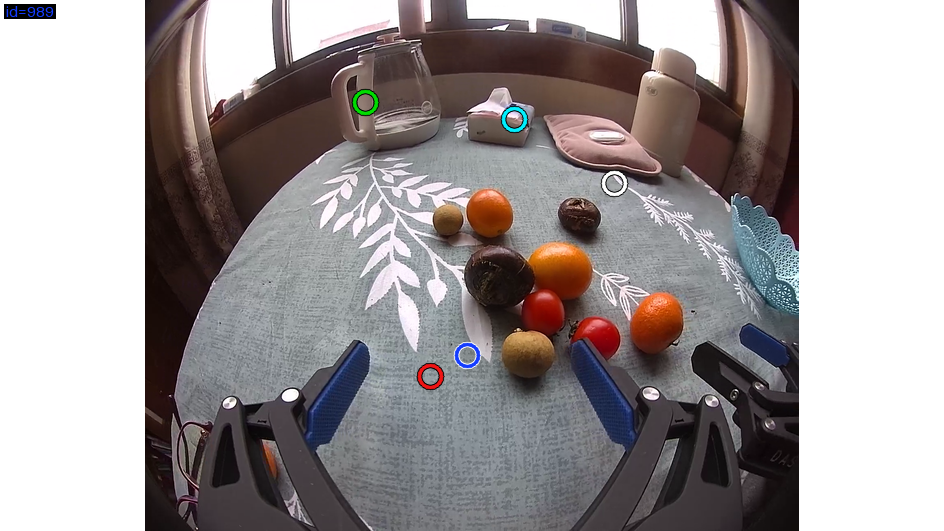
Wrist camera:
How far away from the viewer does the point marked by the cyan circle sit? About 12.7 in.
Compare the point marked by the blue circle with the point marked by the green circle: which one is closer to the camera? The point marked by the blue circle.
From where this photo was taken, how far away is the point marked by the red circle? About 5.1 in.
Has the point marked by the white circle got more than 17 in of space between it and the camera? No.
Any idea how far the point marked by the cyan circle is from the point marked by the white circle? About 6.7 in.
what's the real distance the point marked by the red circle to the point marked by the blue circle About 1.0 in.
